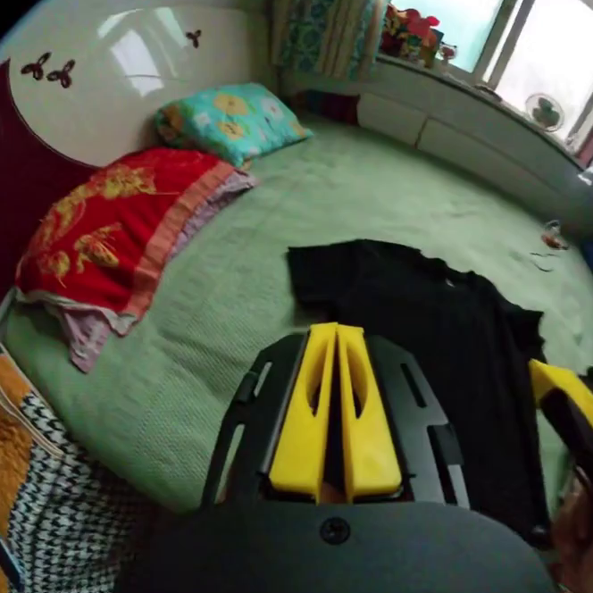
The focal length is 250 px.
| the point at <364, 226> distance to camera | 777 millimetres. |
| farther-by the point at <242, 139> vs the point at <127, 449> | 519 millimetres. |
| depth reading for the point at <166, 487> | 344 millimetres. |
| closer to camera (the point at <544, 221> vs the point at <536, 421>) | The point at <536, 421>. |
| the point at <498, 213> camera depth | 1076 millimetres. |
